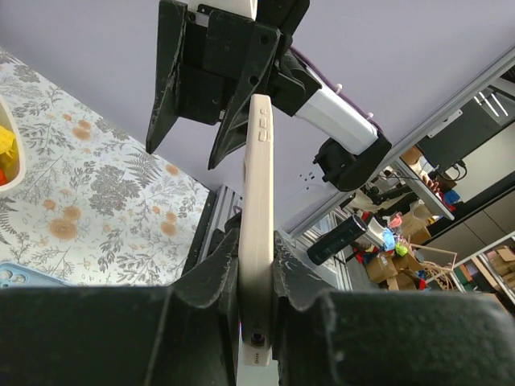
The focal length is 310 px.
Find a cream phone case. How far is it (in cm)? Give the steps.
Pixel: (256, 233)
Endpoints: (241, 229), (273, 230)
Span in pixels = √((273 - 241)² + (230 - 229)²) = 32 px
Real span ≈ 1.1 cm
Depth = focal length · real span / span in pixels = 310 · 1.1 / 32 = 10.7 cm
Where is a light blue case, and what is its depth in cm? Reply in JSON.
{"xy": [14, 275], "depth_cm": 45.1}
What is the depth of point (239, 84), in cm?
25.8
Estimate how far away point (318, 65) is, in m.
0.777
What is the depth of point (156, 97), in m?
0.249
